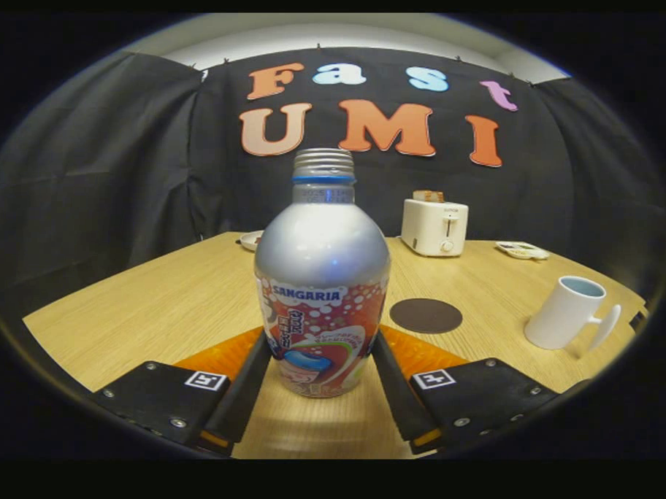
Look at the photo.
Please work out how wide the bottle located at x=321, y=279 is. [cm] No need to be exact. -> approx. 6 cm
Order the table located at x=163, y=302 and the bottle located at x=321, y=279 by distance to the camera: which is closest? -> the bottle
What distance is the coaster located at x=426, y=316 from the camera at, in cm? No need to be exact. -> approx. 26 cm
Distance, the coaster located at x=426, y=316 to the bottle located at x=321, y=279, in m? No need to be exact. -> approx. 0.23 m
